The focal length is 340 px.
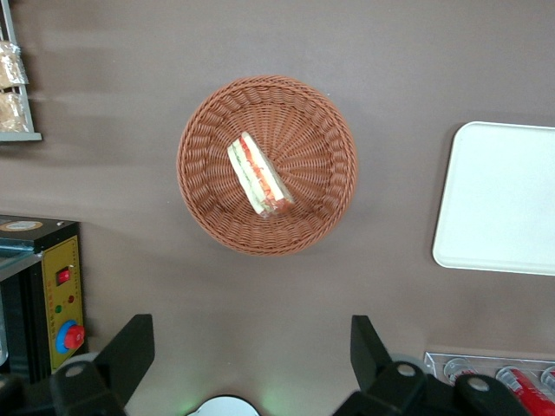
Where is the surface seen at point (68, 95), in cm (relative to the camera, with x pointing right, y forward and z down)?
(-36.7, 57.9, -20.3)

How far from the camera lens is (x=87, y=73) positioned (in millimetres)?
570

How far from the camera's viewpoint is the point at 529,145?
57.7 cm

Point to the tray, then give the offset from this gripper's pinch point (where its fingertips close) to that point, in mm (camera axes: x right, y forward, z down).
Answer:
(499, 198), offset (405, 436, -78)

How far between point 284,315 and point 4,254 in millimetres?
478

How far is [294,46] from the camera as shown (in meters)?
0.551

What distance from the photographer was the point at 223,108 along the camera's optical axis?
54.6 cm

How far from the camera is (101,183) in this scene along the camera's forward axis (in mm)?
613

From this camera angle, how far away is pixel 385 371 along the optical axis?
0.105m

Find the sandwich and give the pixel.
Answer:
(257, 176)

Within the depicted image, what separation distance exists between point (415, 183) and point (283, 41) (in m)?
0.334

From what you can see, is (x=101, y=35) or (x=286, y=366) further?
(x=286, y=366)

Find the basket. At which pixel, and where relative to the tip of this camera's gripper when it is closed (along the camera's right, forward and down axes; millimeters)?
(209, 139), offset (-107, 408, -176)

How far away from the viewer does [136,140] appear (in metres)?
0.594

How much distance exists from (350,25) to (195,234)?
1.471 feet

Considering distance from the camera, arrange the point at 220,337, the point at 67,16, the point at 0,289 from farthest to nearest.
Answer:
the point at 220,337 → the point at 67,16 → the point at 0,289

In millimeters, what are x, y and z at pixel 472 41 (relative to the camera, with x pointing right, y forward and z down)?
(312, 543, -279)

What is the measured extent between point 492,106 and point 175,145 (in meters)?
0.549

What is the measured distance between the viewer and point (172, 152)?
59.7cm

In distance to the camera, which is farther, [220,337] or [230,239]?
[220,337]
